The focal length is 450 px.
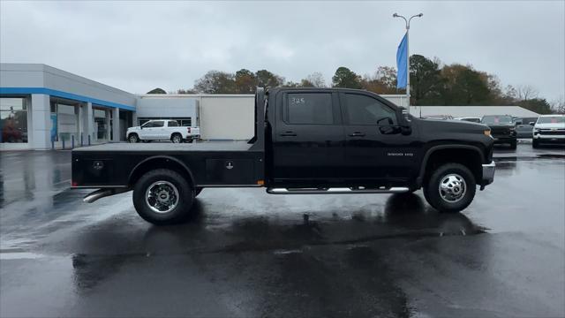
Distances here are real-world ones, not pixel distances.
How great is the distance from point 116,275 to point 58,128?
95.4 feet

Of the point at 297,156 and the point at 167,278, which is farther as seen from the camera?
the point at 297,156

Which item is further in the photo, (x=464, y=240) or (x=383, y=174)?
(x=383, y=174)

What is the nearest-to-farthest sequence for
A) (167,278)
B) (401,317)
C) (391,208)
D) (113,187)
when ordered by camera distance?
(401,317), (167,278), (113,187), (391,208)

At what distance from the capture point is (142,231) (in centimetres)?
677

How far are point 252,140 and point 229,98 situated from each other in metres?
37.5

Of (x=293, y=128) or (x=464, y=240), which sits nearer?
(x=464, y=240)

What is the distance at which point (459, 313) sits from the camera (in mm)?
3889

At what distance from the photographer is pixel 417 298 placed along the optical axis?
166 inches

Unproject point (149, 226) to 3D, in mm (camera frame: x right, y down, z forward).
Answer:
(-2076, 1055, 7066)

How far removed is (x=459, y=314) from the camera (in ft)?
12.6

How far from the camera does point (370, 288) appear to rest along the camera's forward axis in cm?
445

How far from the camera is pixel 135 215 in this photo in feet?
25.9

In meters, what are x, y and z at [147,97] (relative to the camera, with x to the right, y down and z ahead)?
(-13.95, -6.36, 46.84)

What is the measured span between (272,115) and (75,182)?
3.19 meters

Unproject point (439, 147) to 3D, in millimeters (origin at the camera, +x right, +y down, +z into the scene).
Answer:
(2569, -181, 7414)

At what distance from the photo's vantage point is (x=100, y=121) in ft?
123

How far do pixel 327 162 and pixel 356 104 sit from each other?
1.10 m

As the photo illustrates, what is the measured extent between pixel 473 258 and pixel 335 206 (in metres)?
3.42

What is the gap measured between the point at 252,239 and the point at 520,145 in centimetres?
2693

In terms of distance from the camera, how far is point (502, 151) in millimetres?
22031

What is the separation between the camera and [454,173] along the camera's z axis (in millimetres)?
7605

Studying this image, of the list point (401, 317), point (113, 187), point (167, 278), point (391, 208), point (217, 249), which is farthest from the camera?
point (391, 208)
